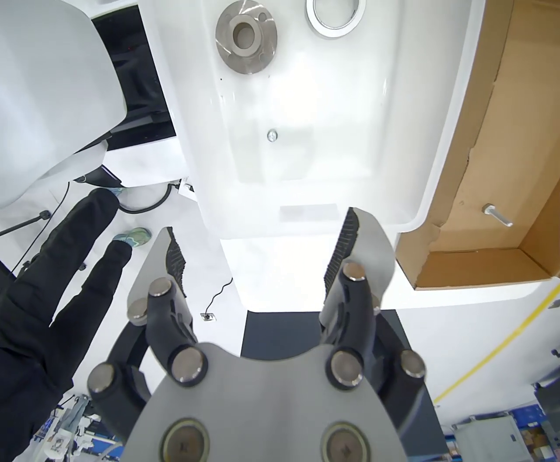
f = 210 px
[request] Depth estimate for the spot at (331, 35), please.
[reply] 17.0 centimeters
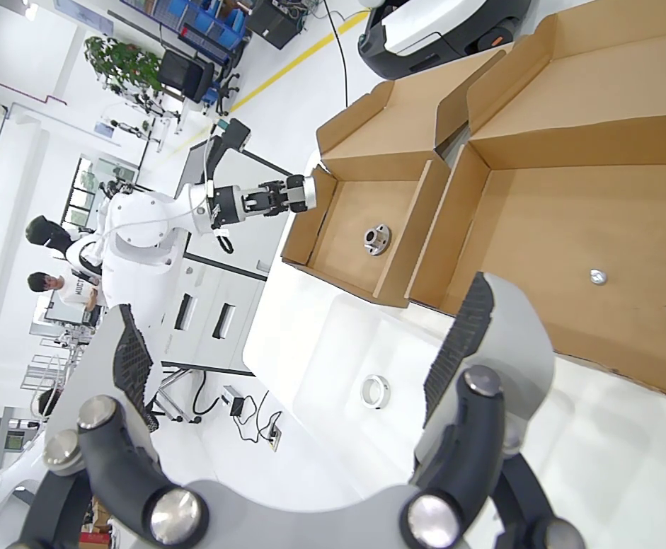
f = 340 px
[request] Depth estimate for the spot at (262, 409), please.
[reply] 212.8 centimeters
